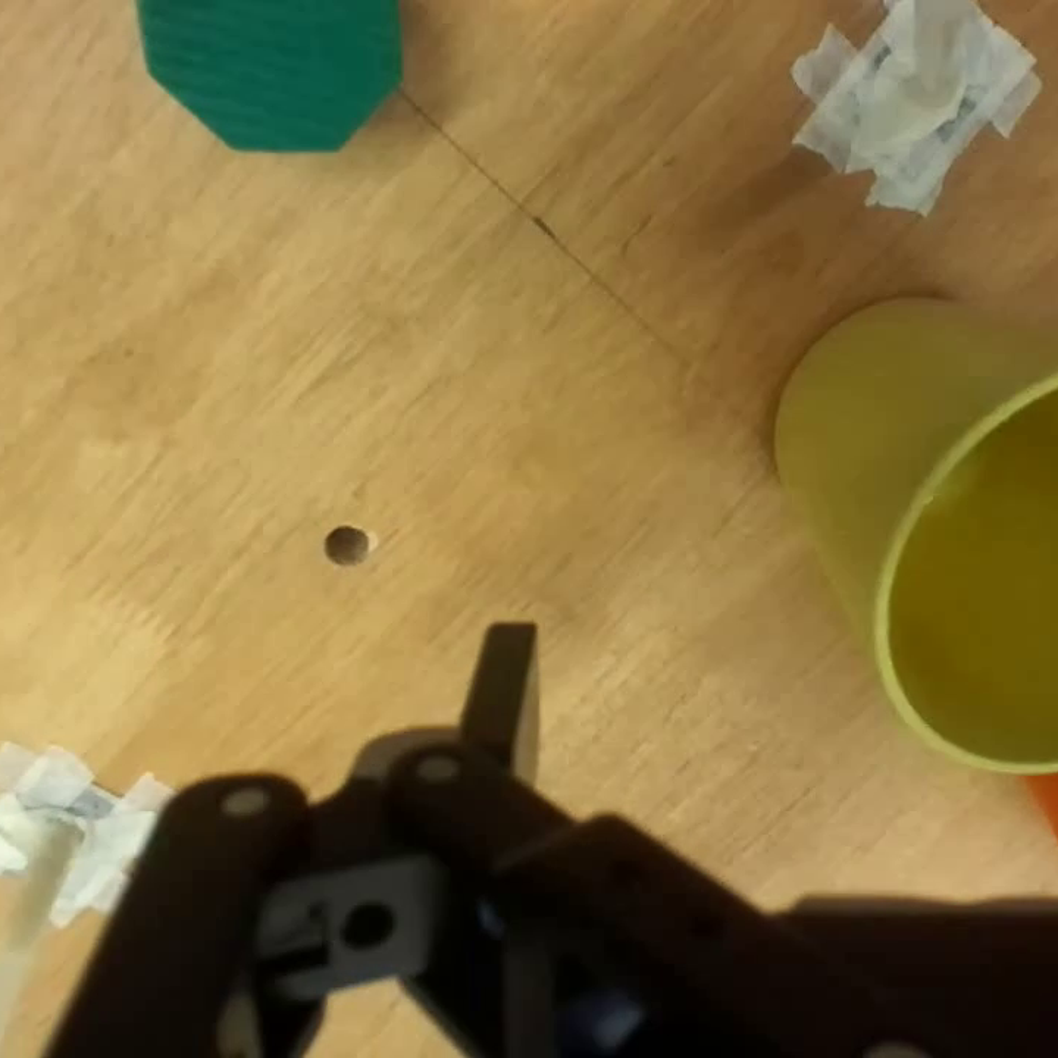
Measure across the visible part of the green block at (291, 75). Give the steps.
Actual size ≈ 3.6 cm
Edge pixels: (152, 75), (400, 75)
Size in the image = 400 − 152 = 248 px
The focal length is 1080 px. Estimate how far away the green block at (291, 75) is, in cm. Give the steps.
Depth = focal length × actual size / size in the image = 1080 × 3.6 / 248 = 15.7 cm
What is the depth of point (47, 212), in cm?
19.9
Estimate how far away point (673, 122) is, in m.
0.214
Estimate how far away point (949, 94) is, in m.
0.221
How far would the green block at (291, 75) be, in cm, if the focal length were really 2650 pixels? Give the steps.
Depth = focal length × actual size / size in the image = 2650 × 3.6 / 248 = 38.5 cm
